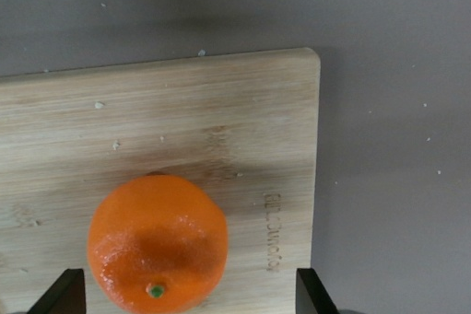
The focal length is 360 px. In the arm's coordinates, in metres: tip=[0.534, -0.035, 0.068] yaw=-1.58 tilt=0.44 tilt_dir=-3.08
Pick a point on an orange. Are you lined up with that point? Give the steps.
Orange: at (158, 258)
Spot straight below the gripper: (191, 268)
Error right in the picture ≈ -0.015 m
Error up in the picture ≈ 0.007 m
Picture right, in the arm's axes = (cos(yaw), sin(yaw)) = (cos(-1.58), sin(-1.58)) = (-0.009, -1.000)
Picture up, in the arm's axes = (-sin(yaw), cos(yaw)) = (1.000, -0.009)
Move = error right × picture right + error up × picture up = -0.015 × (-0.009, -1.000) + 0.007 × (1.000, -0.009) = (0.007, 0.015) m
New position = tip + move = (0.534, -0.035) + (0.007, 0.015) = (0.541, -0.020) m
Length of the move = √(0.007² + 0.015²) = 0.017 m
Lined up (within 0.02 m)? 0.017 < 0.02, so yes
